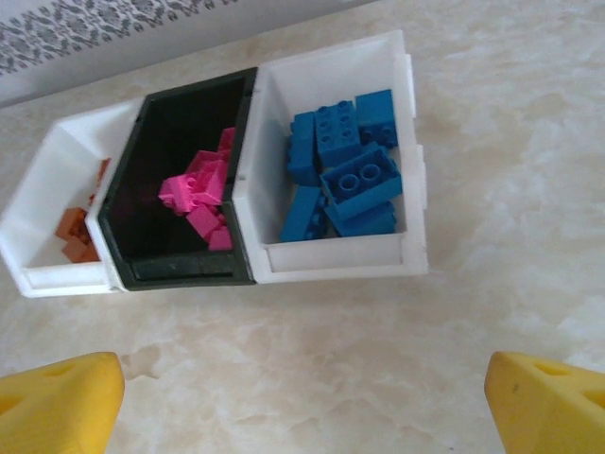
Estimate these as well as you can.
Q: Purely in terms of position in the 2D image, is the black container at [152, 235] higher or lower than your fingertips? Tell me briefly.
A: In the 2D image, the black container at [152, 235] appears higher than the fingertips.
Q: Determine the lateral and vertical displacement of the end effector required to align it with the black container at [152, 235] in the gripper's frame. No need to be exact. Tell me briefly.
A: You'd move 13 cm to the left and 8 cm down.
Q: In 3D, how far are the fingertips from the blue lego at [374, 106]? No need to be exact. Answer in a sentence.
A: The blue lego at [374, 106] lies roughly 27 cm from the fingertips.
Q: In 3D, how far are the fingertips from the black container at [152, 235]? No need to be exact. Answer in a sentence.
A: The black container at [152, 235] lies roughly 28 cm from the fingertips.
